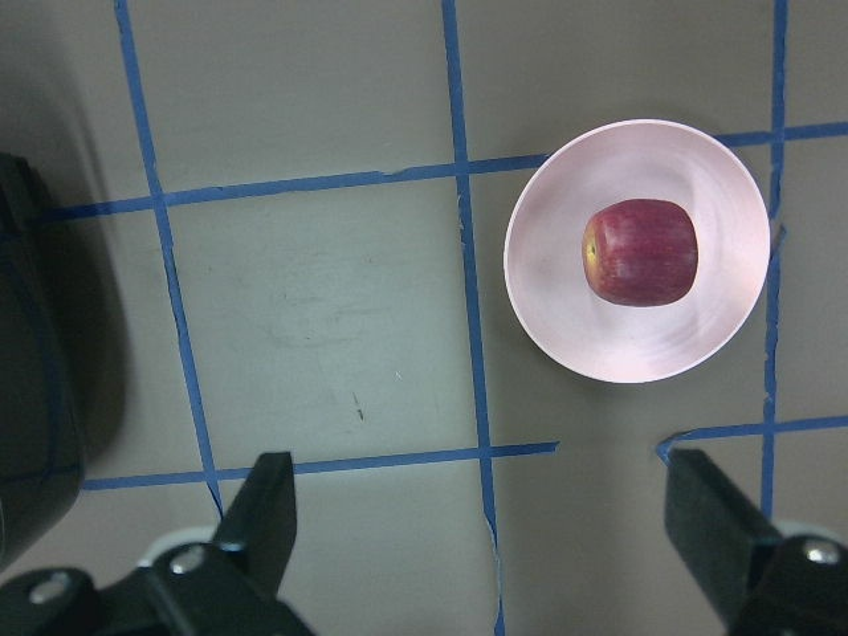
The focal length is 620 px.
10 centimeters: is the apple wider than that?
No.
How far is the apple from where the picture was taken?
40.7 centimeters.
